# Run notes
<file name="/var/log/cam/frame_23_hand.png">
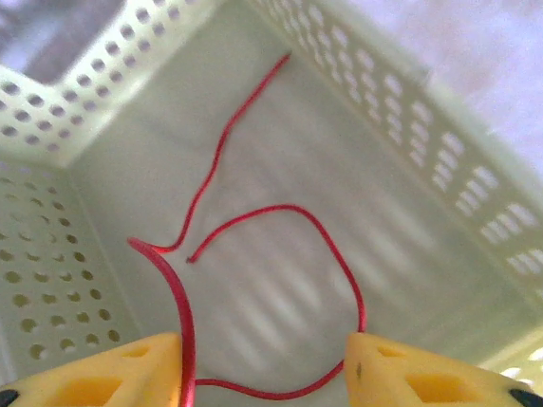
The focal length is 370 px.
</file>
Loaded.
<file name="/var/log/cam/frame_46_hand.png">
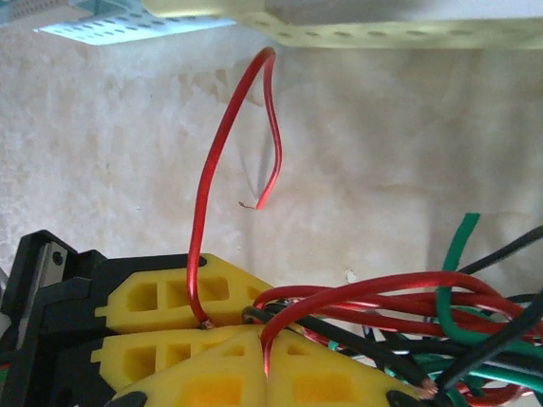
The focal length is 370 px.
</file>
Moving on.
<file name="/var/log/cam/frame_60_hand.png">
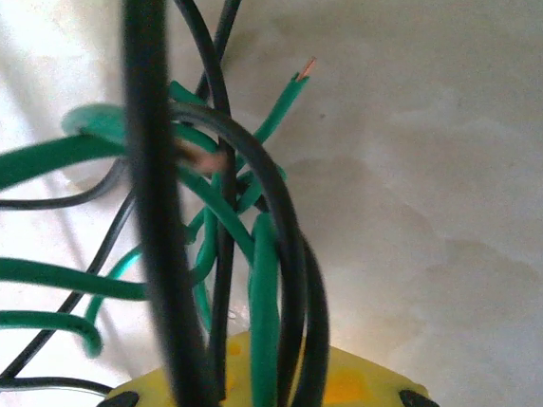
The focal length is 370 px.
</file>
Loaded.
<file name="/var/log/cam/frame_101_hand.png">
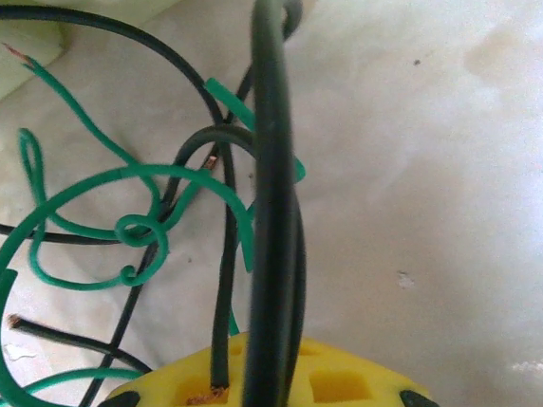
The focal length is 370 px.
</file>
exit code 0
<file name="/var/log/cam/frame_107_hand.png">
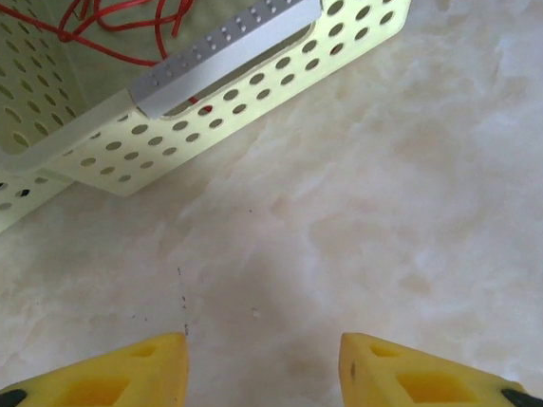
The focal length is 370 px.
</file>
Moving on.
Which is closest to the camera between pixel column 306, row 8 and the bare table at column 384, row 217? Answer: pixel column 306, row 8
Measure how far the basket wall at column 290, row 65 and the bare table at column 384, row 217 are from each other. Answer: approx. 8.8 centimetres
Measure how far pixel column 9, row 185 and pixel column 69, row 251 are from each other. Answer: approx. 5.1 centimetres
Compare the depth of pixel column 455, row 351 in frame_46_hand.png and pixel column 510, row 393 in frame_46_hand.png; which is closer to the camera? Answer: pixel column 455, row 351 in frame_46_hand.png
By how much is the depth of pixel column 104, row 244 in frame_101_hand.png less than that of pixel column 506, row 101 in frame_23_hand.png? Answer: 5.5 centimetres
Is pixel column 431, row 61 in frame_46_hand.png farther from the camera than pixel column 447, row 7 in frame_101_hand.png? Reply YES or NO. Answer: YES
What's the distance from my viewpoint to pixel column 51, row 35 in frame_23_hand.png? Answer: approx. 21.7 centimetres
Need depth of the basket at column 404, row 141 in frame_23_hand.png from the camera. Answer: approx. 17.3 centimetres
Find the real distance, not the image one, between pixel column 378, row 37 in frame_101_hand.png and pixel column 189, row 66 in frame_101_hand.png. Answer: approx. 5.4 centimetres
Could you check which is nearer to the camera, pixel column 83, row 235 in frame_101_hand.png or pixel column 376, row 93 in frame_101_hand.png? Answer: pixel column 376, row 93 in frame_101_hand.png
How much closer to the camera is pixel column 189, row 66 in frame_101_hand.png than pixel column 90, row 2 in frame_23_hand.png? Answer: 10.4 centimetres
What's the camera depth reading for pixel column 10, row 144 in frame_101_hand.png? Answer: approx. 13.9 centimetres
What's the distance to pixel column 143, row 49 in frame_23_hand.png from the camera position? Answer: approx. 25.4 centimetres
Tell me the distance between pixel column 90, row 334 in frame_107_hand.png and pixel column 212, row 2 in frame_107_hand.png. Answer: approx. 21.9 centimetres
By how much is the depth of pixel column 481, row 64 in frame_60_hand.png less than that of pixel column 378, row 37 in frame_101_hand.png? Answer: 2.1 centimetres
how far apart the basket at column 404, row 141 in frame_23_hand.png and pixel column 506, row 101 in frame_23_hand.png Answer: approx. 5.7 centimetres
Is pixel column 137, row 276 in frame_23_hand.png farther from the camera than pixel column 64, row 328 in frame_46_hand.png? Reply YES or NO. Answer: YES
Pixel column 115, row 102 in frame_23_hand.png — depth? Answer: approx. 27.2 centimetres
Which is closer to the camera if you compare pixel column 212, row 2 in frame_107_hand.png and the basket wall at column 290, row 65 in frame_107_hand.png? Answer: the basket wall at column 290, row 65 in frame_107_hand.png
